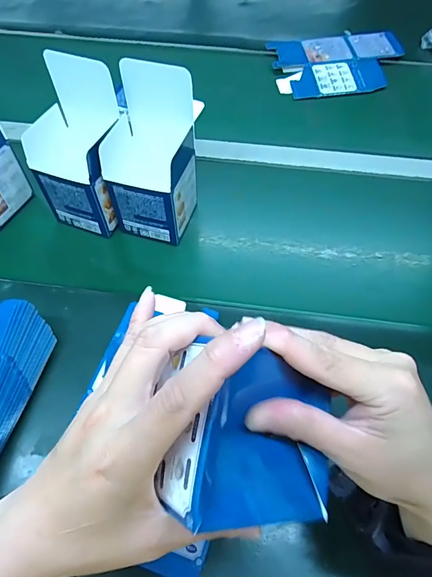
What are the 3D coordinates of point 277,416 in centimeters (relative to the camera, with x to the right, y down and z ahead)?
(3.1, 6.5, 19.5)

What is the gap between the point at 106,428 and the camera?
0.17 m

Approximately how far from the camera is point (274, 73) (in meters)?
0.67

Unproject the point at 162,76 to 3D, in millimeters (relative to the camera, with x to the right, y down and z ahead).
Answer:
(-55, -218, 394)

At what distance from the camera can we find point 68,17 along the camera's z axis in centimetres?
75.8

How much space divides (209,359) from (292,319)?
31.0 cm

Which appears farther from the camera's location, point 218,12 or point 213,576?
point 218,12

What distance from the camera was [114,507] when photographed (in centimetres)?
16.1

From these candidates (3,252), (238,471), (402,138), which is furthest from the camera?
(402,138)

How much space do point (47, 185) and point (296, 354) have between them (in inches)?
15.33

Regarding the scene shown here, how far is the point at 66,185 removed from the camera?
44.3 cm

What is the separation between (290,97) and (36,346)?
546 mm

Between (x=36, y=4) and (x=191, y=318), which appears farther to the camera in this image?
(x=36, y=4)

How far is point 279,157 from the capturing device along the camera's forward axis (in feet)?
1.87

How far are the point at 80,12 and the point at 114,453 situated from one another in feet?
2.98

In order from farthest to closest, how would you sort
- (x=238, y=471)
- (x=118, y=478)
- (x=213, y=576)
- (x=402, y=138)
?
(x=402, y=138), (x=213, y=576), (x=238, y=471), (x=118, y=478)

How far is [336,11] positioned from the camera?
76.4cm

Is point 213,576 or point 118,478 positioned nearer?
point 118,478

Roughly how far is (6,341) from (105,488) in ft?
0.87

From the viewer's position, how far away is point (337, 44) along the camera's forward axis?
0.68 meters

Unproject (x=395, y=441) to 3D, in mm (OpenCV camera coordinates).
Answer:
(88, 75, 187)

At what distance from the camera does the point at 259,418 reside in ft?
0.63

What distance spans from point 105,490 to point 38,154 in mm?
394
